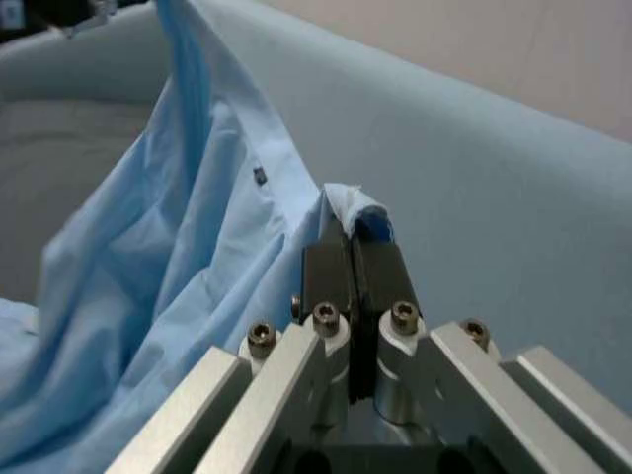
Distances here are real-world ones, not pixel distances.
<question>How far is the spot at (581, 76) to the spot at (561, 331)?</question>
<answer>The real-world distance between the spot at (581, 76) and the spot at (561, 331) is approximately 24.7 cm.</answer>
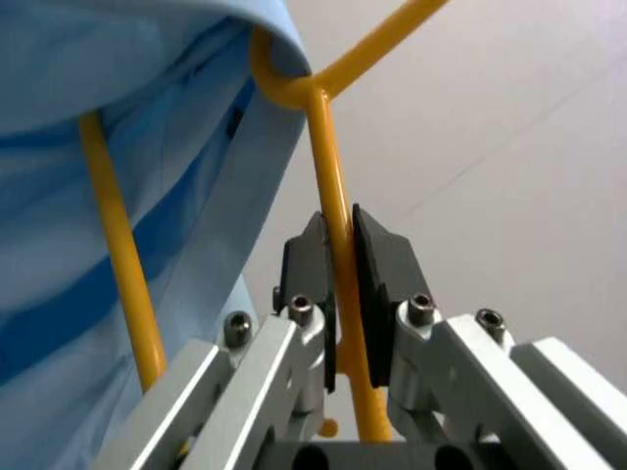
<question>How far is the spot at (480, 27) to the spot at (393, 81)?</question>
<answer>The real-world distance between the spot at (480, 27) and the spot at (393, 81) is approximately 26.5 cm.</answer>
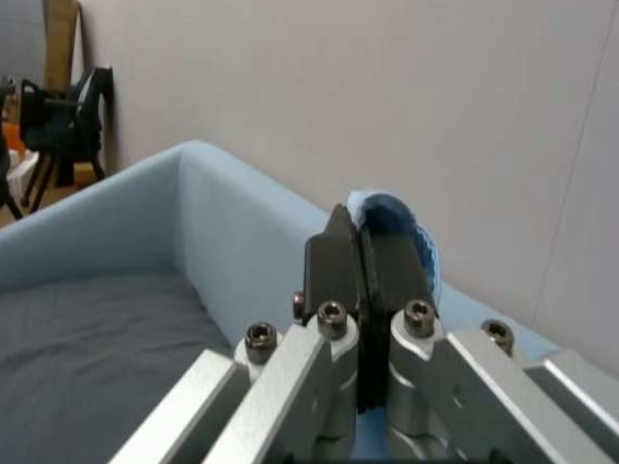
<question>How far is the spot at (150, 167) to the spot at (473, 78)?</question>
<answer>The real-world distance between the spot at (150, 167) and the spot at (473, 78) is approximately 106.8 cm.</answer>
